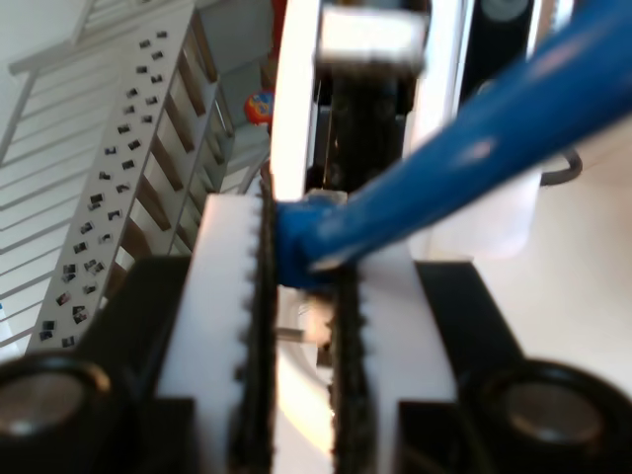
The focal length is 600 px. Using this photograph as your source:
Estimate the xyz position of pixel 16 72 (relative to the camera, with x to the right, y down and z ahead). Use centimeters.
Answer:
(-166.4, -88.0, 328.4)

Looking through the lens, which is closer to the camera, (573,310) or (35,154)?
(573,310)

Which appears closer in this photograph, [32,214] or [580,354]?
[580,354]

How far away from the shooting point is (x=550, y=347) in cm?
160.5

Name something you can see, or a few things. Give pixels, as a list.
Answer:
- blue cable [444,188]

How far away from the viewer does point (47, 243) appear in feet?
11.542

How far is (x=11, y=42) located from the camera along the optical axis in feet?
10.651

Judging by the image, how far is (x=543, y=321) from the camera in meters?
1.634

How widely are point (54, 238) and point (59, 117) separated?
69.8 centimetres

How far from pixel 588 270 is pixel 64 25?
9.604 ft

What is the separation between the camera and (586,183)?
69.79 inches

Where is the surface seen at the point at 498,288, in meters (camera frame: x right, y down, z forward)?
(0.491, 0.152, 1.694)

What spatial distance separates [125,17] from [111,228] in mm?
1166

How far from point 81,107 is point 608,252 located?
2833 mm

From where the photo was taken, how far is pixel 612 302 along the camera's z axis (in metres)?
1.623

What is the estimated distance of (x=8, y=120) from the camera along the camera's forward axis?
332.0 centimetres

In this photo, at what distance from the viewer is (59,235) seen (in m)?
3.518
